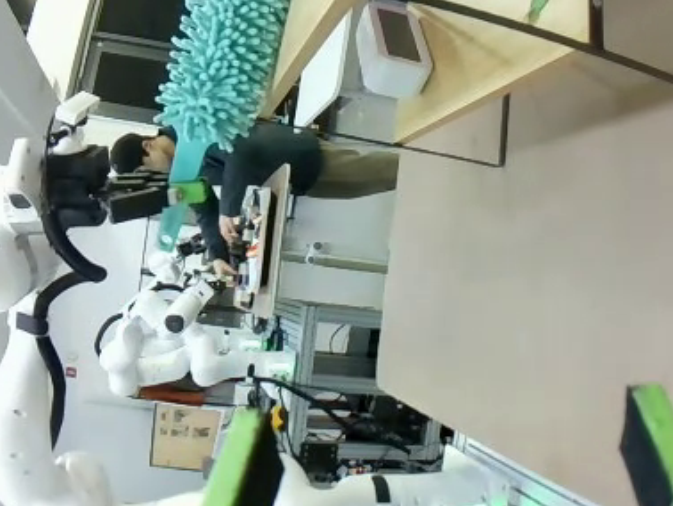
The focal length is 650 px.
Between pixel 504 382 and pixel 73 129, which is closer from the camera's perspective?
pixel 73 129

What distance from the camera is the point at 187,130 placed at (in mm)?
624

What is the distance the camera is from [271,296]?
7.790ft

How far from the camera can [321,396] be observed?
237.1cm

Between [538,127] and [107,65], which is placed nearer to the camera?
[538,127]

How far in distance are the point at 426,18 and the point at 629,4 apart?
0.233 metres

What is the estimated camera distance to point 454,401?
3.111ft

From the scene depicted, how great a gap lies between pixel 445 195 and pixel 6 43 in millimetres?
3879

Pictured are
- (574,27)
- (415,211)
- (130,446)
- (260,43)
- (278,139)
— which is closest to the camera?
(574,27)

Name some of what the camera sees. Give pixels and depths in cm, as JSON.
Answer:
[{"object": "shelf", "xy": [517, 52], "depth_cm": 51.2}]

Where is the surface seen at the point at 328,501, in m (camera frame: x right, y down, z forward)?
(-0.014, 0.369, 0.914)

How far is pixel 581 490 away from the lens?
0.599 meters

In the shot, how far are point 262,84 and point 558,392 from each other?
1.493 feet

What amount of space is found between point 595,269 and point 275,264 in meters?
1.800

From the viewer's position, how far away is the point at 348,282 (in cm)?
278.8

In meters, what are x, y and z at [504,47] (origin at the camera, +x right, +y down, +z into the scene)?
(0.147, -0.180, 0.536)

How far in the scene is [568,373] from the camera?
26.15 inches

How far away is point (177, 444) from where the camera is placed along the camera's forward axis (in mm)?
3036
